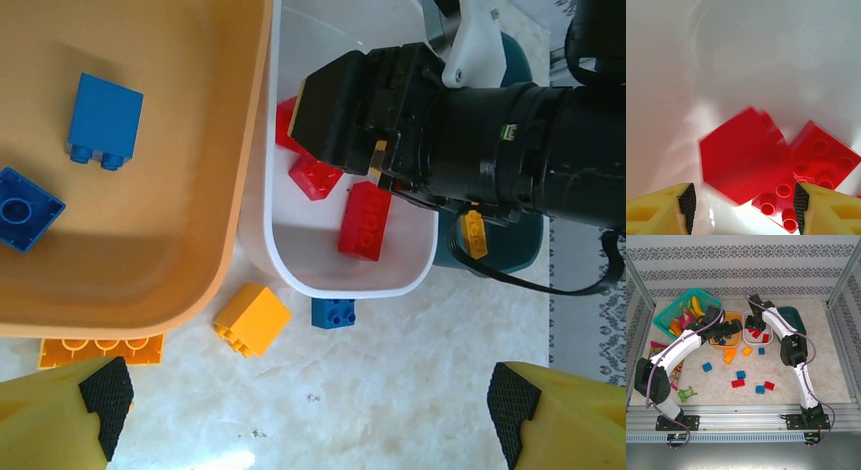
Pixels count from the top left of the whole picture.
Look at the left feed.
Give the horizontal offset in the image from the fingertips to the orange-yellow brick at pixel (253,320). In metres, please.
0.038 metres to the left, more or less.
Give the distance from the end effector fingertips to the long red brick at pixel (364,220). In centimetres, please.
About 24.8 centimetres straight-line.
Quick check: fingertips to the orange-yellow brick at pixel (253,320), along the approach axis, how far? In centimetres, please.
13.9 centimetres along the approach axis.
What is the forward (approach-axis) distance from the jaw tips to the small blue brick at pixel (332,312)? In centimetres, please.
Estimated 18.6 centimetres.
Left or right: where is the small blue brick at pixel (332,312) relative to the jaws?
Should be right.
